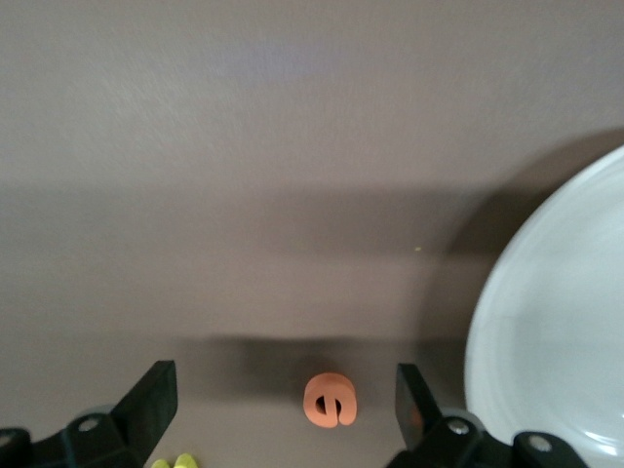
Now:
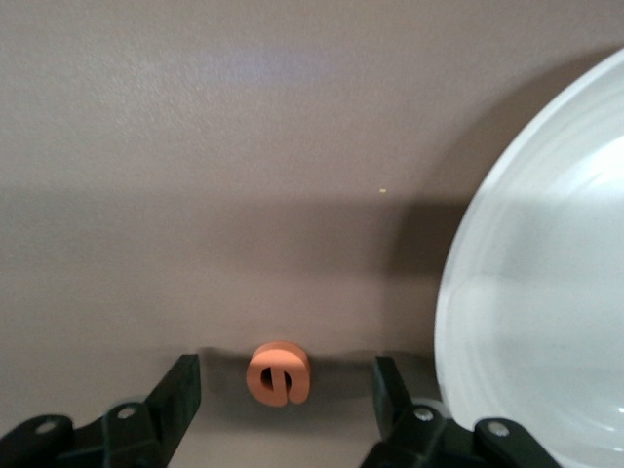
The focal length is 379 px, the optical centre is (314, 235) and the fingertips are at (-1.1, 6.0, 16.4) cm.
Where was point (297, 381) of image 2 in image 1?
[346, 407]
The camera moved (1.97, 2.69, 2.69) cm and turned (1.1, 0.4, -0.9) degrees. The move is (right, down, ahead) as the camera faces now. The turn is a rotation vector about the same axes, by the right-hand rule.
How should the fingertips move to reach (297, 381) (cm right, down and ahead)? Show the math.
In image 1: (346, 407)
Lens distortion: small
With the camera's turn undone = (346, 407) rotated by (-1.1, -0.4, 0.9) degrees = (341, 416)
Disparity in x = 341 − 297 = 44 px
Pixels from centre = 341 − 314 = 27 px
Depth = (focal length × move right − pixels from centre × move ahead) ÷ disparity = (379 × 1.97 − 27 × 2.69) ÷ 44 = (746.63 − 72.63) ÷ 44 = 674 ÷ 44 = 15.3 cm
Right of the camera = (x − centre x) × depth ÷ focal length = (297 − 314) × 15.3 ÷ 379 = -0.7 cm
Down from the camera = (y − centre y) × depth ÷ focal length = (381 − 235) × 15.3 ÷ 379 = 5.9 cm
From the fingertips = (right, down, depth) − fingertips = (-0.7, 5.9, 15.3) − (-1.1, 6.0, 16.4) = (0.4, -0.1, -1.1) cm
If I closed now, would that point be between the fingertips? yes
